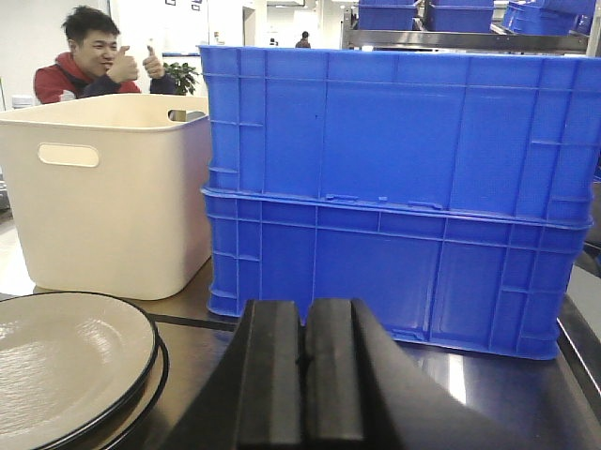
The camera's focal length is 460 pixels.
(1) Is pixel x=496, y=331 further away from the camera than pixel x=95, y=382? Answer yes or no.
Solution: Yes.
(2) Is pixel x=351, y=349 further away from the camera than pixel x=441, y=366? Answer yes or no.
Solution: No.
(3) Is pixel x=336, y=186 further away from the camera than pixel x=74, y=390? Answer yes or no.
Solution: Yes.
